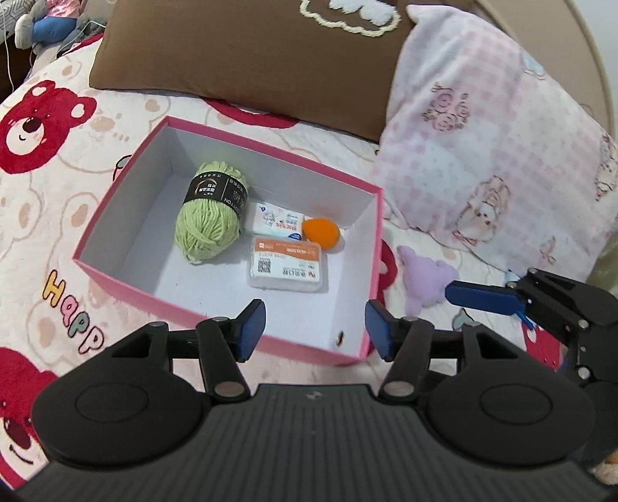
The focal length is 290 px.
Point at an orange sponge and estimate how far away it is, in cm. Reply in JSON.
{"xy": [321, 231], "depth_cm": 37.6}
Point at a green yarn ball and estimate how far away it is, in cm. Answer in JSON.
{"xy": [209, 216], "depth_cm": 29.4}
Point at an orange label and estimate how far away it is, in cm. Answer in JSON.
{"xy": [286, 267], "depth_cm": 33.7}
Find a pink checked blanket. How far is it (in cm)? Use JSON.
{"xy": [494, 143], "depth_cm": 37.1}
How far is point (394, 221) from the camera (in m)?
0.459
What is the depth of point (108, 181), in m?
0.338
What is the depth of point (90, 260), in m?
0.221
